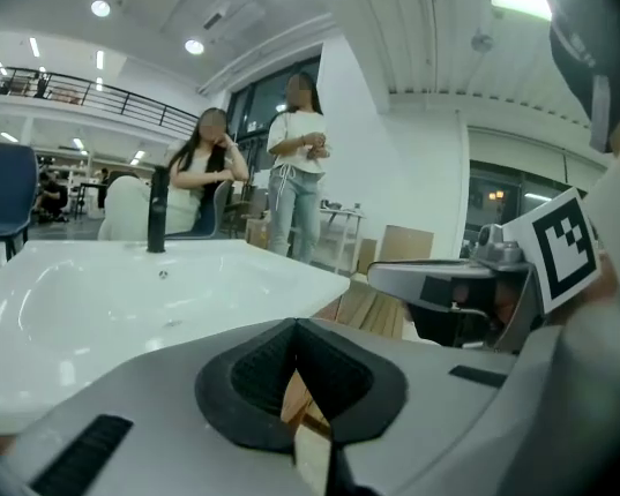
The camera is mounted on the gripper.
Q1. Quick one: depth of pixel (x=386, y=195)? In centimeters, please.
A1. 214.9 centimeters

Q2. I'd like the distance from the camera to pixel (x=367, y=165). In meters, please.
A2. 2.218 meters

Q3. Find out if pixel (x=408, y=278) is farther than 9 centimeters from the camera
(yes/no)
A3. yes

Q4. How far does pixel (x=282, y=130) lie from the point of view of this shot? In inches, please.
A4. 36.8 inches

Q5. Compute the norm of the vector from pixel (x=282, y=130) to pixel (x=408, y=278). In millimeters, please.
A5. 1124 millimeters

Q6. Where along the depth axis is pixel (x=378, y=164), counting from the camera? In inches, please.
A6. 84.7 inches

